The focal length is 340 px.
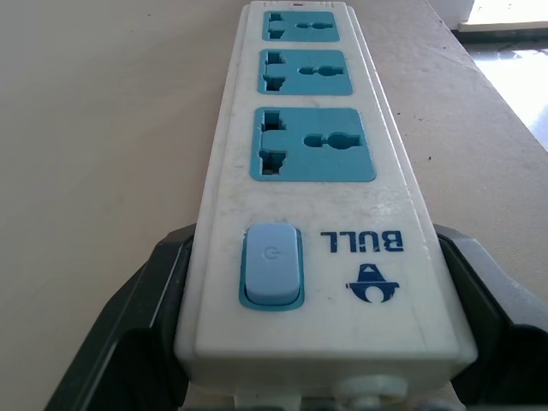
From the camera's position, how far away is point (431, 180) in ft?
0.435

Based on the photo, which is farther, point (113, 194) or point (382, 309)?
point (113, 194)

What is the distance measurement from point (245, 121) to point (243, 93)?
1.6cm

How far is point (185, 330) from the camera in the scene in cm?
6.3

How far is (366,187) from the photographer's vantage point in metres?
0.084

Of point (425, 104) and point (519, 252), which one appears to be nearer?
point (519, 252)

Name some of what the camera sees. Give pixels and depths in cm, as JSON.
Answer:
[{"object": "bar", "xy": [312, 172], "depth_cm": 8.8}]

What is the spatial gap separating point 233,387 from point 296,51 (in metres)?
0.118

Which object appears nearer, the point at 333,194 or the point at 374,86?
the point at 333,194

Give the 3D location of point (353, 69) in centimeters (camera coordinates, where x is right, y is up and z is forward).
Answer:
(2.9, 5.0, 12.3)

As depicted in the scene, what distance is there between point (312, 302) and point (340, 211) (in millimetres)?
24

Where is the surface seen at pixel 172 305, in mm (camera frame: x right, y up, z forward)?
(-20, -19, 65)

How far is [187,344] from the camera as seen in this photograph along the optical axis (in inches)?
2.43

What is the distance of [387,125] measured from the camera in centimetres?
10.1

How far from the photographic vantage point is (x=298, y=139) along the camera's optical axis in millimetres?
96

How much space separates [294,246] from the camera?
0.230 ft

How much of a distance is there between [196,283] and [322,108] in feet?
0.223

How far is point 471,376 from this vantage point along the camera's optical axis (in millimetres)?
64
